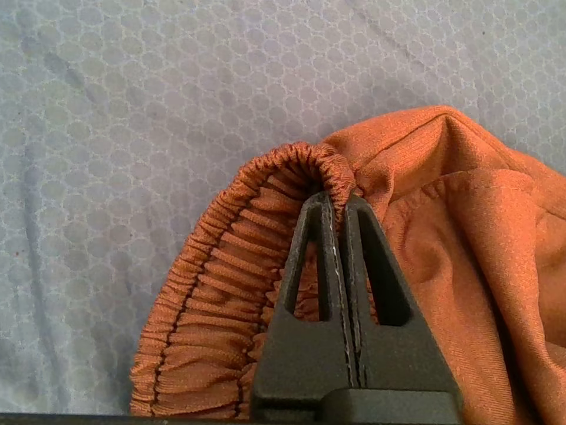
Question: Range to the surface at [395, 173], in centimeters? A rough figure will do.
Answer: 13 centimeters

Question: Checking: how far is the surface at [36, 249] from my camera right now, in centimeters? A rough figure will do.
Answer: 12 centimeters

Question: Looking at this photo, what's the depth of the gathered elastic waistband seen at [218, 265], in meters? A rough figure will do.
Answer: 0.12 meters

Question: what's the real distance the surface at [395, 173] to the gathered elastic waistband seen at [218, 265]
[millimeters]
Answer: 65 millimeters

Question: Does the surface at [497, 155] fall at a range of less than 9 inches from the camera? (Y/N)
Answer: Y

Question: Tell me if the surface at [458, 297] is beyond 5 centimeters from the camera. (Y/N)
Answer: Y

